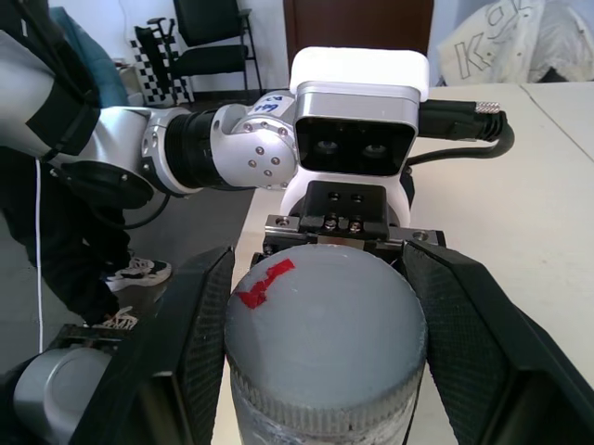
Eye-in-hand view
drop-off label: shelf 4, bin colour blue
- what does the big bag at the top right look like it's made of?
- Thin white plastic
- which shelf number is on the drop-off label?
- The drop-off label says shelf 4.
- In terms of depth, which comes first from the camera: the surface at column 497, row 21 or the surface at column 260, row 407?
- The surface at column 260, row 407.
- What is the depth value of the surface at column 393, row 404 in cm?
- About 7 centimeters.
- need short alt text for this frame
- A robot gripper around a grey-capped container, with another robot arm facing the camera.
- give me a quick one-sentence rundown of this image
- A wrist camera view shows black gripper jaws around a grey-topped cylindrical container, with a white robot arm, a pale tabletop and someone's legs in the background.
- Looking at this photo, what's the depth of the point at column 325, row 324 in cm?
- About 8 centimeters.
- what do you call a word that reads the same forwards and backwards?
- A palindrome
